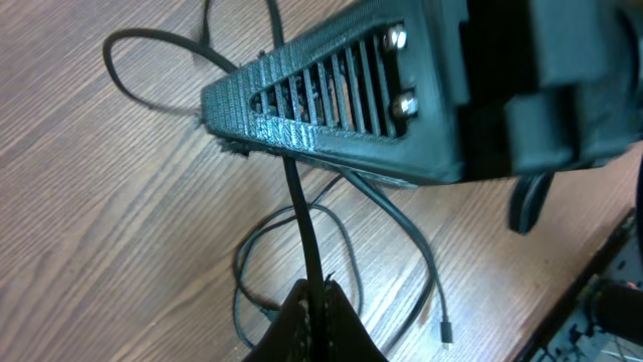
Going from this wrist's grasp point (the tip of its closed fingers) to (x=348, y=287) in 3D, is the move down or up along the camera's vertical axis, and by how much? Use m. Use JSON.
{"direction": "down", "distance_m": 0.089}

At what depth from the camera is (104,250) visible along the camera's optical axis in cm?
32.4

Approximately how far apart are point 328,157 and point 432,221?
0.331m

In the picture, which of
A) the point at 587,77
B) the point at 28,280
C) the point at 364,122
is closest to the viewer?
the point at 587,77

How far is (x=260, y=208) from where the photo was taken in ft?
1.175

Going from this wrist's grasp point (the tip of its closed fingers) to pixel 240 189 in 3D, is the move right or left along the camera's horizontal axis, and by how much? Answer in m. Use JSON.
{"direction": "left", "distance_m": 0.088}

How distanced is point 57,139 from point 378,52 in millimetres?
348

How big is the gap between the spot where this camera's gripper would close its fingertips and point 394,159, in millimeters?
47

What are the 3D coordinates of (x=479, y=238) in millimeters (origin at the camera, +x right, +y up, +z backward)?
(201, -74, -418)

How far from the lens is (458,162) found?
0.099 meters

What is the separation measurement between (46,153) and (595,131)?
41.0cm

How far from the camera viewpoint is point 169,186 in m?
0.338

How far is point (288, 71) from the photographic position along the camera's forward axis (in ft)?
0.350

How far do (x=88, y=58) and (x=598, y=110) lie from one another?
1.317 feet

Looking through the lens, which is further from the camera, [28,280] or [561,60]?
[28,280]

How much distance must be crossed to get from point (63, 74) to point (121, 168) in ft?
0.345

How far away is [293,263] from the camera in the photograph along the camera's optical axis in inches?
14.40

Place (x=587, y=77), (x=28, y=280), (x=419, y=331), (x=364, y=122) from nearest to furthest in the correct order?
1. (x=587, y=77)
2. (x=364, y=122)
3. (x=28, y=280)
4. (x=419, y=331)

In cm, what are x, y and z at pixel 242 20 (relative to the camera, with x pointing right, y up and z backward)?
(-8.8, 17.6, -35.6)

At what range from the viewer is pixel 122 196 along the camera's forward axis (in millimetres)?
328

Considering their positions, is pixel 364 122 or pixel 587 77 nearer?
pixel 587 77

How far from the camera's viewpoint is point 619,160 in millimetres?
468

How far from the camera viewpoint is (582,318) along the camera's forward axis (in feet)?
1.379

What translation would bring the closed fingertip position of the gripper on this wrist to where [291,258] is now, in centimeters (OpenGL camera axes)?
(-3.4, -5.3, -27.0)

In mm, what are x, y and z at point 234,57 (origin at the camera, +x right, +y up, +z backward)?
(-96, 134, -353)

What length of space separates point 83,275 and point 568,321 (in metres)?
0.569

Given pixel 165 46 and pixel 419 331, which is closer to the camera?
pixel 165 46
